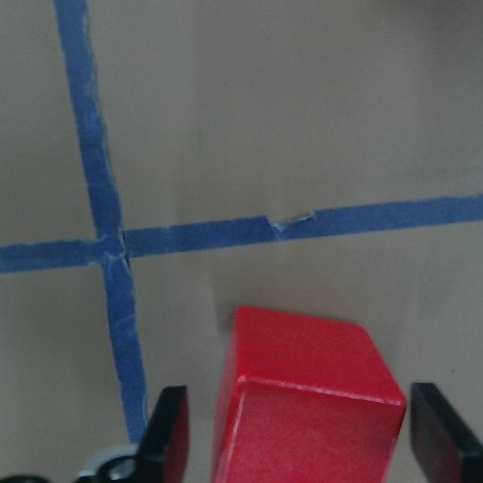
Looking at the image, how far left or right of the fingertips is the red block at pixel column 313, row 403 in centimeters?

Right 0.3 centimetres.

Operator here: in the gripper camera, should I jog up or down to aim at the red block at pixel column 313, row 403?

Up.

